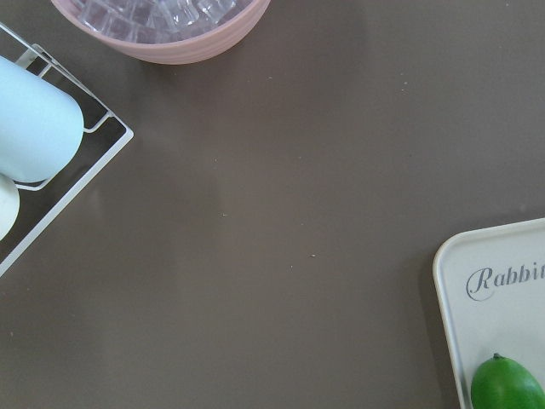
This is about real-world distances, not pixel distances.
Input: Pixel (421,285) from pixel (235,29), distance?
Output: 27 cm
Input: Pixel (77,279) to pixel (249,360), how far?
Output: 18 cm
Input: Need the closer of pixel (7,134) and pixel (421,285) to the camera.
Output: Pixel (7,134)
